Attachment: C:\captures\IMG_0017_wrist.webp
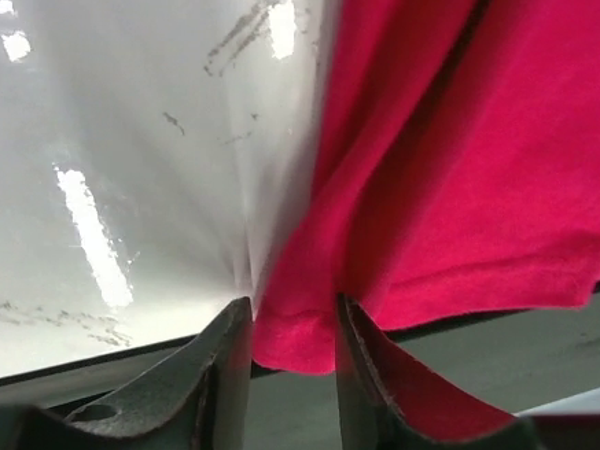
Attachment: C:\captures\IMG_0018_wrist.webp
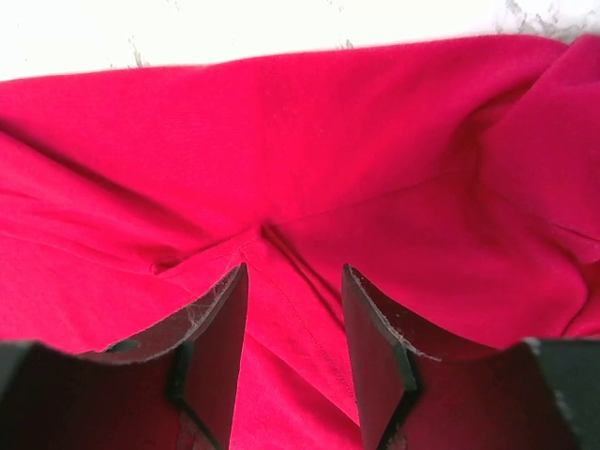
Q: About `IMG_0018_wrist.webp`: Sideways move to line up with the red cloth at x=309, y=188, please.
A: right 7 mm
